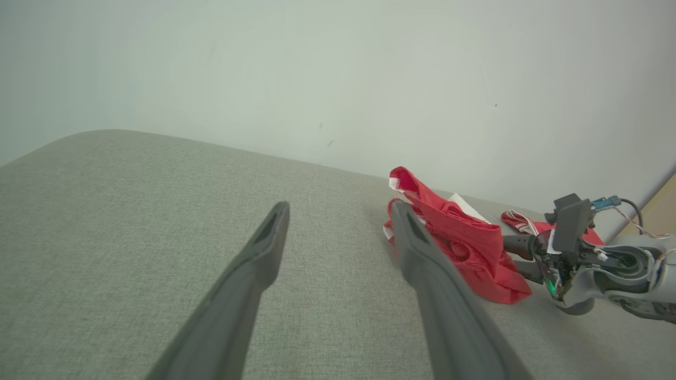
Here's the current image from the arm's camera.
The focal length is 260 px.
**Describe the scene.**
A robot arm at the right reaches toward a crumpled red cloth on a wide grey surface. Two dark gripper fingers extend up from the bottom of the view. A plain pale wall stands behind.

**Estimate the distance between the camera and the point @ (464,237).**
0.273 m from the camera.

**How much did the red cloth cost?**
Can't tell from the photo.

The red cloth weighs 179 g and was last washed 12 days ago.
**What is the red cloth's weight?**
The red cloth weighs 179 g.

**how far is the point @ (464,237) from the pale wall @ (338,79) in real life**
The distance is about 0.393 m.

**I'd like the distance from the camera to the pale wall @ (338,79).**
Somewhere near 0.508 m.

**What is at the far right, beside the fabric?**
A robot arm with a gripper

